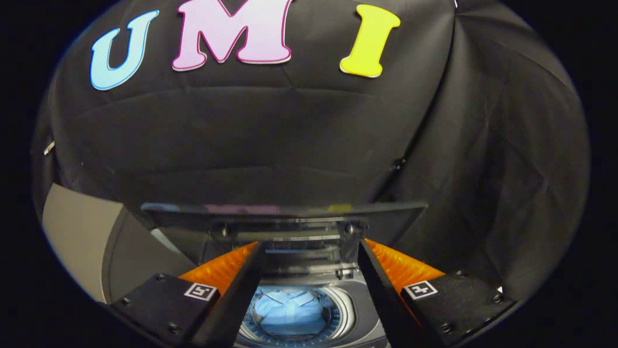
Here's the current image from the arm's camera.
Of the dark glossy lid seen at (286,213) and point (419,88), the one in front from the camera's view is the dark glossy lid seen at (286,213).
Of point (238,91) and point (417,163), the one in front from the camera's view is point (238,91).
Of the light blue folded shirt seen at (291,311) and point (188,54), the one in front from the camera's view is point (188,54).
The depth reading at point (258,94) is 53.4 cm.
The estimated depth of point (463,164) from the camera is 55.6 cm.
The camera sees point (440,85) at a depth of 55.5 cm.
